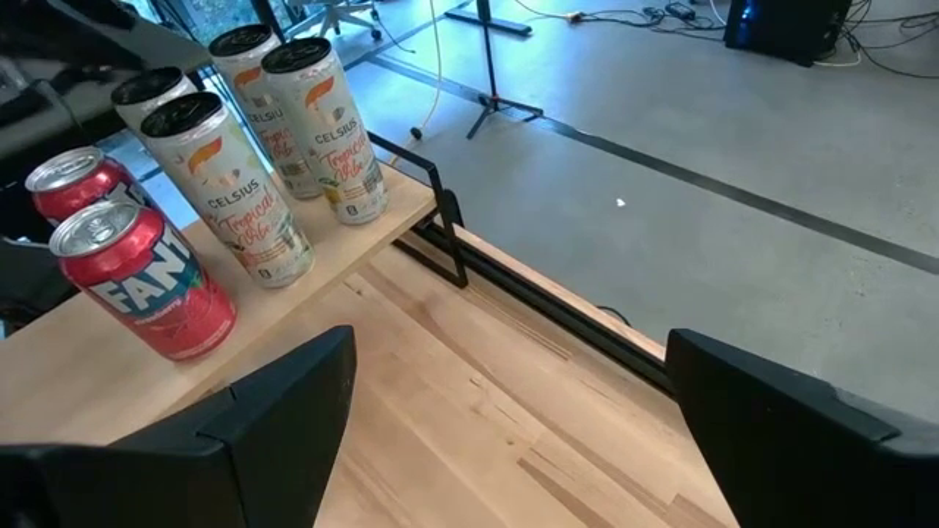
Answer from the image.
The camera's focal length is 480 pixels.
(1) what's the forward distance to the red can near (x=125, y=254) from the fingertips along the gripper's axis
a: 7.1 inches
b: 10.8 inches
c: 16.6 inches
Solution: a
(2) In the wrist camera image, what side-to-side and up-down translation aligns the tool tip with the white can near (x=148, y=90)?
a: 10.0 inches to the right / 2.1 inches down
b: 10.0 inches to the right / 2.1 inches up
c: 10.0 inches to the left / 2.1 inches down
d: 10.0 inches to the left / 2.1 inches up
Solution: d
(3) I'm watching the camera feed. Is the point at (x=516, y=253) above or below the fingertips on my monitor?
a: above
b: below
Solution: a
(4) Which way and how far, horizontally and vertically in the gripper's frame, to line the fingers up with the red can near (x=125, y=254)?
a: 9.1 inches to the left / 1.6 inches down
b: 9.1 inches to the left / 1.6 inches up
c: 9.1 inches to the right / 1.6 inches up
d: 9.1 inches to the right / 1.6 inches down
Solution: a
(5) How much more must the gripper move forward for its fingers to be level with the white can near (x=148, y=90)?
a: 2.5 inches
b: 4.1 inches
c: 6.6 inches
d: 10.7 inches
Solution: d
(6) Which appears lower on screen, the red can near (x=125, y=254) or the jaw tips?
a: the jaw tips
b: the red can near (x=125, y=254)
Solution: a
